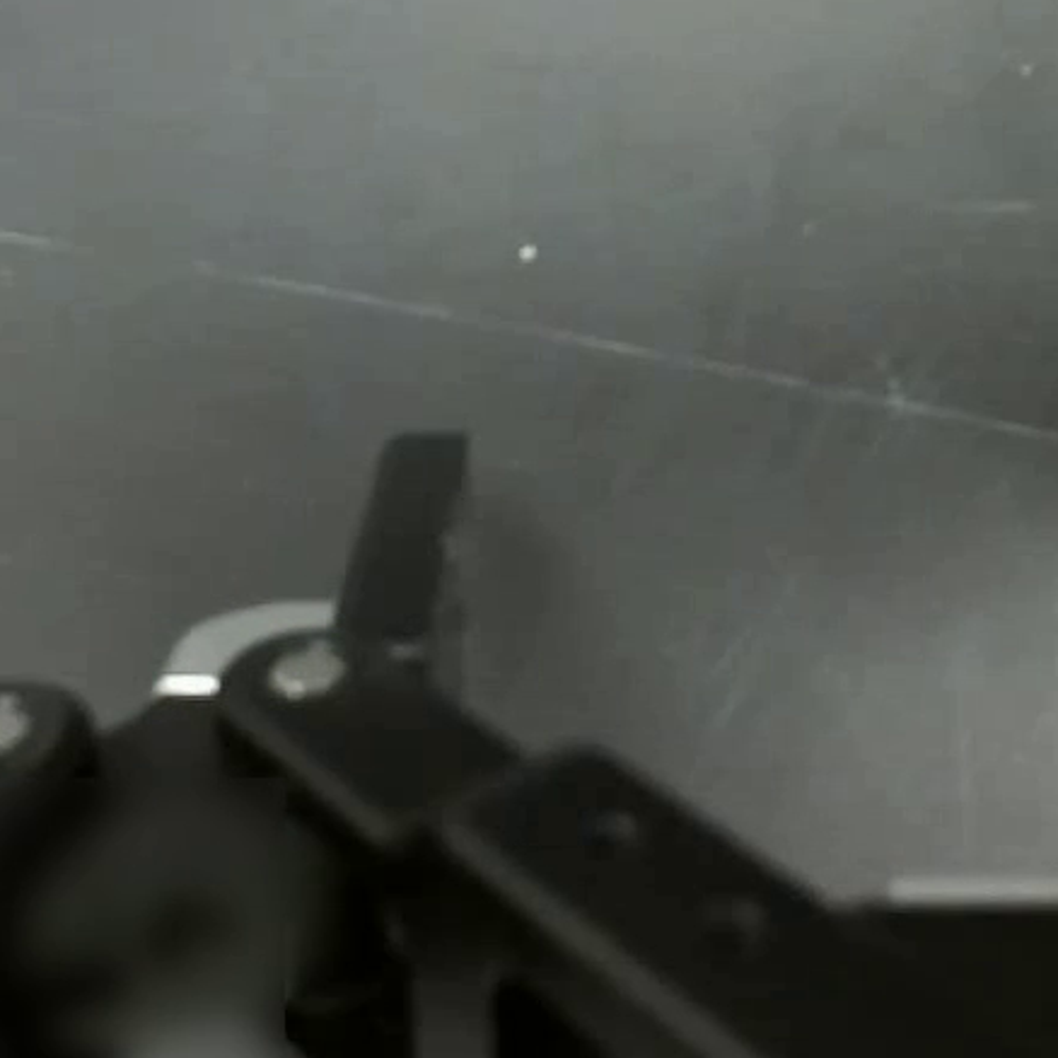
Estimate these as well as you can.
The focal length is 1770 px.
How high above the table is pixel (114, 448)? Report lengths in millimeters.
0 millimetres

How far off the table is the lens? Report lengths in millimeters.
186 millimetres

